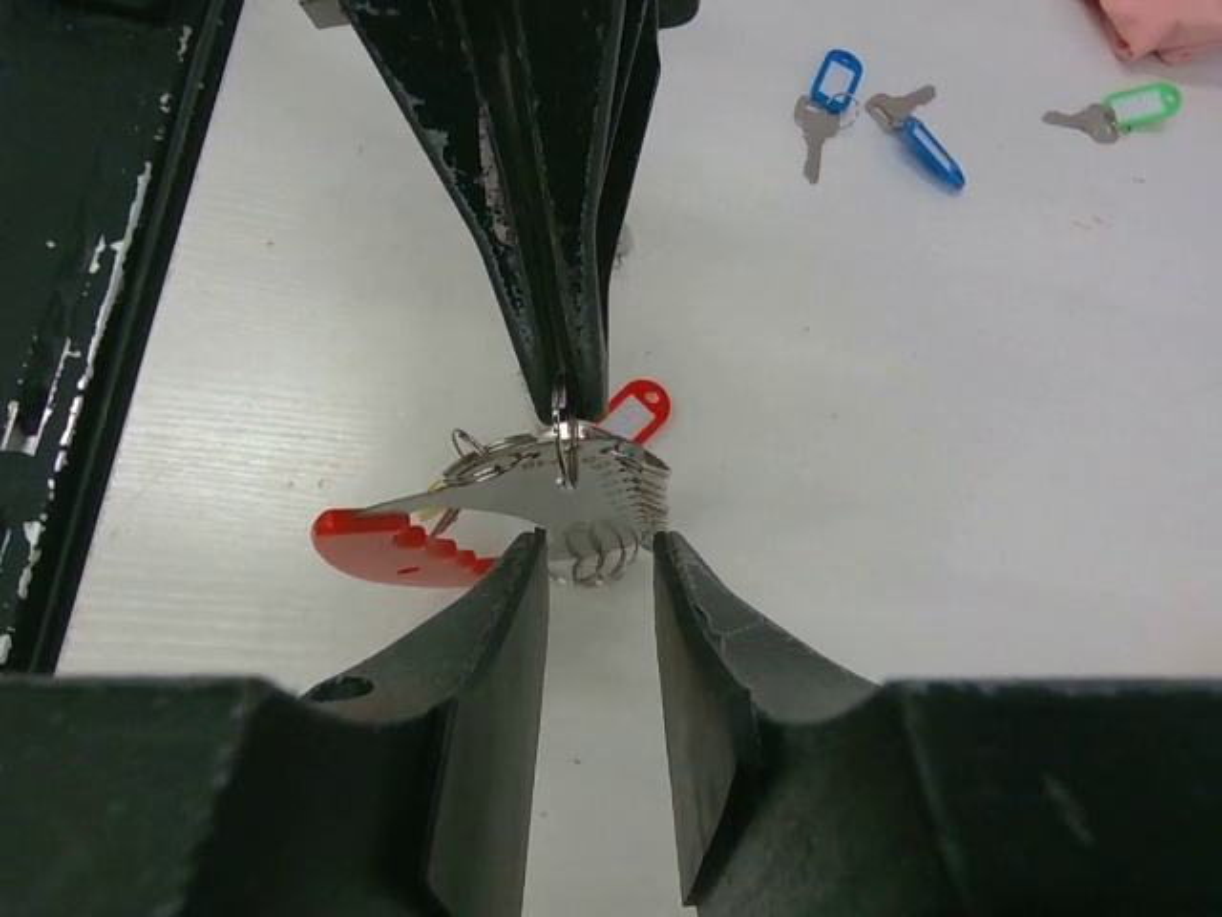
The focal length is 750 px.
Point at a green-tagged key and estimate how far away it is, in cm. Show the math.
Location: (1142, 106)
Edges: (1116, 113), (1181, 97)
Apparent size = sqrt((1181 - 1116)^2 + (113 - 97)^2) = 67 px
Real size: about 4.1 cm
Depth = focal length * real size / apparent size = 750 * 4.1 / 67 = 45.9 cm
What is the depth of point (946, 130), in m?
0.410
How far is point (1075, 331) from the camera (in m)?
0.392
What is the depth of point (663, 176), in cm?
35.1
